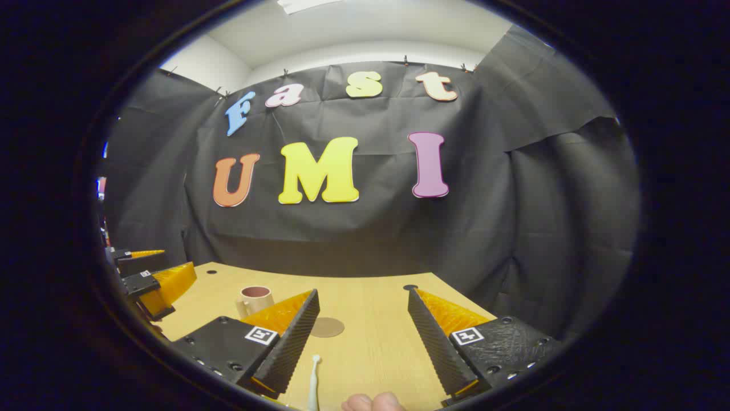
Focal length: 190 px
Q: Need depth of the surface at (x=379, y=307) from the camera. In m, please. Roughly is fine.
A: Roughly 0.43 meters
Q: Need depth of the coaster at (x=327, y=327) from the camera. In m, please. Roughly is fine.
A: Roughly 0.33 meters
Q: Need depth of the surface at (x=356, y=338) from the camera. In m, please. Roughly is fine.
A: Roughly 0.29 meters
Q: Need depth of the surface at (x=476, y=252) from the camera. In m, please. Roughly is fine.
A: Roughly 0.63 meters
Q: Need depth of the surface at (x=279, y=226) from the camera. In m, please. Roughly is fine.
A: Roughly 0.69 meters
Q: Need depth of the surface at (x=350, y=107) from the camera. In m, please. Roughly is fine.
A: Roughly 0.76 meters
